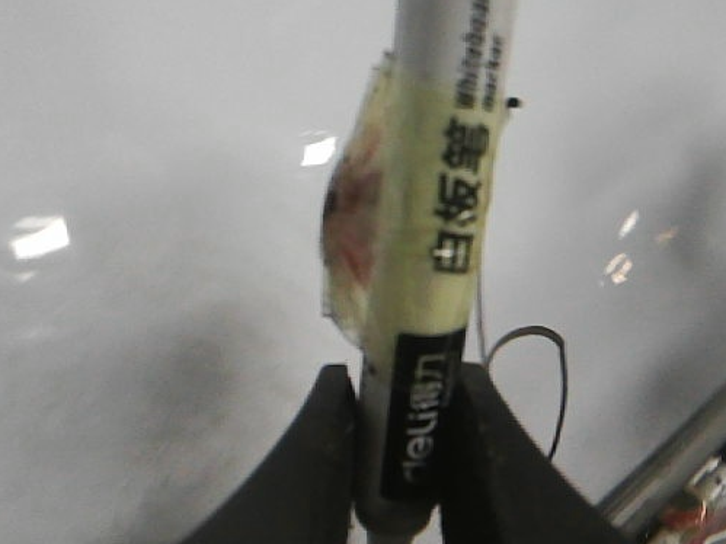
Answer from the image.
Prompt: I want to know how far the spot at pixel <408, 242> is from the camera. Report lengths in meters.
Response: About 0.083 m

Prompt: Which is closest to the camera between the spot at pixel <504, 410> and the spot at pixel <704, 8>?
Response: The spot at pixel <504, 410>

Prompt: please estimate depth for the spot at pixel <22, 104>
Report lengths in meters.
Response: About 0.137 m

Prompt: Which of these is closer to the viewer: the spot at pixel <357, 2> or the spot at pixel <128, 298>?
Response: The spot at pixel <128, 298>

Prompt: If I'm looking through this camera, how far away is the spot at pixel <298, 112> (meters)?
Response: About 0.169 m

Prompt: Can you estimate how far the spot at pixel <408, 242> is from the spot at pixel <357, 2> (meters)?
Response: About 0.115 m

